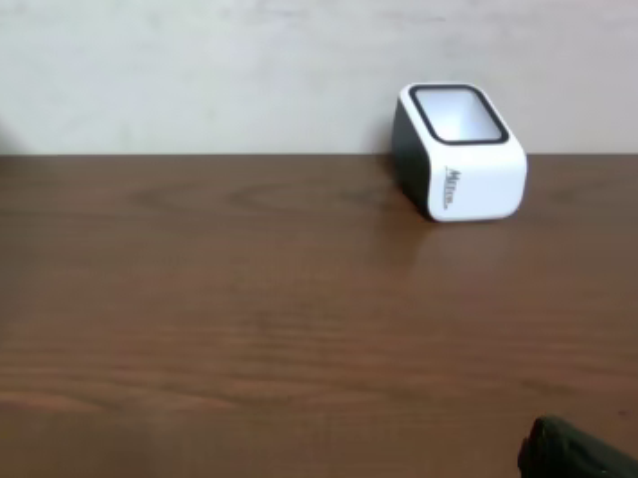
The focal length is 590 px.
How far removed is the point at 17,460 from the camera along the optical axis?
10.68 inches

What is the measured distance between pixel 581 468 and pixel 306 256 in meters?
0.38

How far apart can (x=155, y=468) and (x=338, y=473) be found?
0.09 m

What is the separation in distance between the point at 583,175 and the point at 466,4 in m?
0.21

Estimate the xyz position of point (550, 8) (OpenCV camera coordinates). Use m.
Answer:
(0.223, -0.226, 0.608)

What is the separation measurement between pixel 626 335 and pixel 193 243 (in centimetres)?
31.2

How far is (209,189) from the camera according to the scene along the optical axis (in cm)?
54.4

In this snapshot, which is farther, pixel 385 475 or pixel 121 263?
pixel 121 263

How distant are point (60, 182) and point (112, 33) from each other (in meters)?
0.15

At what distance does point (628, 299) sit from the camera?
0.45 meters

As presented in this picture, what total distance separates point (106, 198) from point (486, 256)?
0.33m

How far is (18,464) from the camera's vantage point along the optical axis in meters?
0.27

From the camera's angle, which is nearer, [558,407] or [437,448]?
[437,448]

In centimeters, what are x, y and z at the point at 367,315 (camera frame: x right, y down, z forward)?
(3.1, 5.2, 40.6)

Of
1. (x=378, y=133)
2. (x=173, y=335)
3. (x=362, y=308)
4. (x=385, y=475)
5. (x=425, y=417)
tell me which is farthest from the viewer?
(x=378, y=133)

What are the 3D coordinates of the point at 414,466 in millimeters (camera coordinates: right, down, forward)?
(47, 115, 304)

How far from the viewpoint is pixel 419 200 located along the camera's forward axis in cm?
54.0

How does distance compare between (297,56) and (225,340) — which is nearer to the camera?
(225,340)

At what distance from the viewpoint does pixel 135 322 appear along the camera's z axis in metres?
0.37

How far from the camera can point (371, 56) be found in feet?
1.96

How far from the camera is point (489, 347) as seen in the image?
390 millimetres

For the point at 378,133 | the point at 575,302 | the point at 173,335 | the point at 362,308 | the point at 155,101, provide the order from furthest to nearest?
the point at 378,133, the point at 155,101, the point at 575,302, the point at 362,308, the point at 173,335

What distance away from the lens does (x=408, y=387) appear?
1.152 feet
